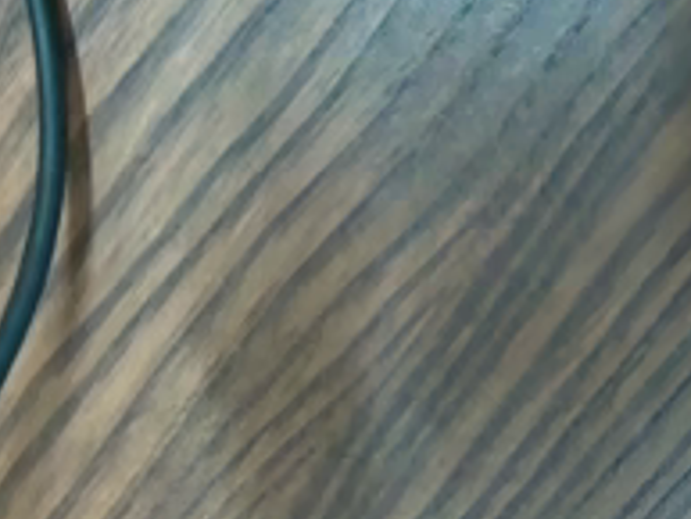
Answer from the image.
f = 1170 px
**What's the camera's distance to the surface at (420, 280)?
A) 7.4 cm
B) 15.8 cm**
B

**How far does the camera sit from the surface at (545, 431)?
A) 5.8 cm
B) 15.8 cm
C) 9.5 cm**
B

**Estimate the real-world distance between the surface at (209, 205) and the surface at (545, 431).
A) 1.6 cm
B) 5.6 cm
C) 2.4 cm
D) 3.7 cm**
B

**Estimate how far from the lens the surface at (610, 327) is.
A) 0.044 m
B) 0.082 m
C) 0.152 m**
C

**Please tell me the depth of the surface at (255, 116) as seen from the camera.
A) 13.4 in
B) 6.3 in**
B

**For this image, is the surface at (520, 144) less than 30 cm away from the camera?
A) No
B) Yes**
B

